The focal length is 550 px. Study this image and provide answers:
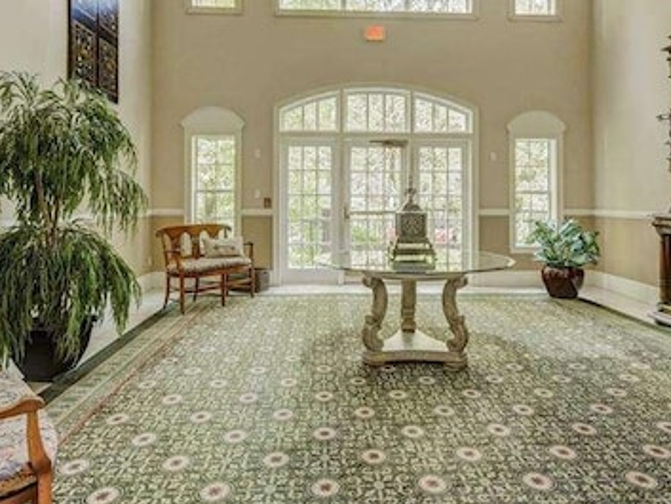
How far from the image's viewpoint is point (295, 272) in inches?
282

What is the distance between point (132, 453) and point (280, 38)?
5572mm

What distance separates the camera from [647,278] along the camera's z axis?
5845 mm

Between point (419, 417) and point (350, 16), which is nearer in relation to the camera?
point (419, 417)

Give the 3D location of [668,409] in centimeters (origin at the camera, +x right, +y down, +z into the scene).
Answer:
(179, 83, 301)

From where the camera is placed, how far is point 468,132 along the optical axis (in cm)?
702

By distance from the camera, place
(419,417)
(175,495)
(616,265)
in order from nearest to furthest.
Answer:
(175,495) → (419,417) → (616,265)

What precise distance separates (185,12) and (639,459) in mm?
6643

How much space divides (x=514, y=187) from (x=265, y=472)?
18.5 ft

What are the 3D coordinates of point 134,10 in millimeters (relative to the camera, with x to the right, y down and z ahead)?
(-2325, -2805, 6185)

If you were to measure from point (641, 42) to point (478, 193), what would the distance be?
99.1 inches

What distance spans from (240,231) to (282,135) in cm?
132

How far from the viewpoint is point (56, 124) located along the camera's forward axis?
10.2 feet

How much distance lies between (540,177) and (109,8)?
548 centimetres

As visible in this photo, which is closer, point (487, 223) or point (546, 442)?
point (546, 442)

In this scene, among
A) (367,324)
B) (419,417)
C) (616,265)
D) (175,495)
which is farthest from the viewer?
(616,265)

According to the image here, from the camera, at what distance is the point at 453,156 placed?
7087 mm

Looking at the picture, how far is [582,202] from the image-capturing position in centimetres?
709

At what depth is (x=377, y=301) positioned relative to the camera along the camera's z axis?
148 inches

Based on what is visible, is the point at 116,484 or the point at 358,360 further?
the point at 358,360

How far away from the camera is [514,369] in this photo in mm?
3681

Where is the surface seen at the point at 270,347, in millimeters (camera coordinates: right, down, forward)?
(-481, 695, 4283)

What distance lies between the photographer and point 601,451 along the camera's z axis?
2.55 m
